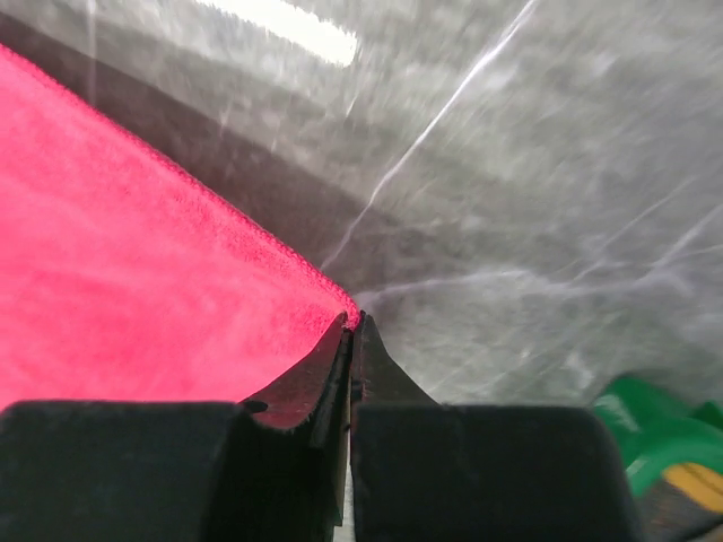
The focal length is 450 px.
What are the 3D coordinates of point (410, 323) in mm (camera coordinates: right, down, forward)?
(20, 28, 225)

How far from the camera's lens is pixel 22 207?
0.731 ft

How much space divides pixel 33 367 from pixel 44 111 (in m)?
0.151

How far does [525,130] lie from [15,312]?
0.286 m

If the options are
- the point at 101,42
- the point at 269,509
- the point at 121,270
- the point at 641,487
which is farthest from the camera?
the point at 121,270

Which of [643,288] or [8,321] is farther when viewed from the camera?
[8,321]

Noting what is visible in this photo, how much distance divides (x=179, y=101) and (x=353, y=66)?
0.081 m

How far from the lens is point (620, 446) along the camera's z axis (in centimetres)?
17.6

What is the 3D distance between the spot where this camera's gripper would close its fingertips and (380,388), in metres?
0.065

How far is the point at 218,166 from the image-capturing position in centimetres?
20.8

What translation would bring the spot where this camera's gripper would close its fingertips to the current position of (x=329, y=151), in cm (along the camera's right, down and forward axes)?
(-1.3, -7.1, 4.9)

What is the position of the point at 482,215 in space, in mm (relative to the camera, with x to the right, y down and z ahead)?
(50, -24, 199)

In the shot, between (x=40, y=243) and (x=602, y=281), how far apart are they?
282 mm

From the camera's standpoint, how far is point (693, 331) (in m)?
0.205

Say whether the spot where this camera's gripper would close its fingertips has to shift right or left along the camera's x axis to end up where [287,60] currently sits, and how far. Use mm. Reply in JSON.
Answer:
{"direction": "left", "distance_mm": 30}

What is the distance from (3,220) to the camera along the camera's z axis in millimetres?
228

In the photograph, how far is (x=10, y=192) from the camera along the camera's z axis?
0.220m

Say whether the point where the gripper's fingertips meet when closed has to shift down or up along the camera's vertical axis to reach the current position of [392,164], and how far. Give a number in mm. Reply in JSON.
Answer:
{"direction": "up", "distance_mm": 64}

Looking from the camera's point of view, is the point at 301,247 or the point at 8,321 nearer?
the point at 301,247

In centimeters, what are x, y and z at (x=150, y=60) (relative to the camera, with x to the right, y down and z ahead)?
(-9.7, -9.2, 19.4)

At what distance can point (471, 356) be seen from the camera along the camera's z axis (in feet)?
0.746

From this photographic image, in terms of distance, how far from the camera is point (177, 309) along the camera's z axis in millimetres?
232

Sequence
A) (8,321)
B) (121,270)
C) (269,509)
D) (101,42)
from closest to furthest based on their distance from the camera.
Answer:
(269,509)
(101,42)
(121,270)
(8,321)

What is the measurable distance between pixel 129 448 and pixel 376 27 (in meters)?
0.182

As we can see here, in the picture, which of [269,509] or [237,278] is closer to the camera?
[269,509]

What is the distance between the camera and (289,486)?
0.179 feet

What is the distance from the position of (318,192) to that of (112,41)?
0.111 m
